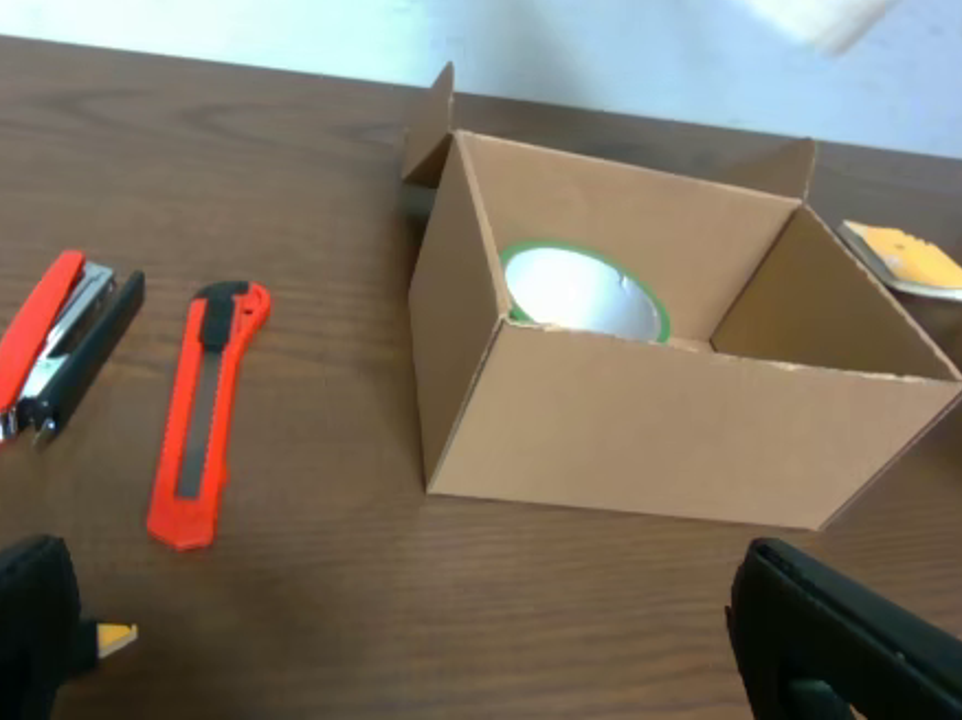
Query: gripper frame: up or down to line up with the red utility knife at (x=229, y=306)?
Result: Down
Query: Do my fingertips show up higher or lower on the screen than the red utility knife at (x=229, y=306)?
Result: Lower
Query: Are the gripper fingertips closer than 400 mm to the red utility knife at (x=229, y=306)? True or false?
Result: True
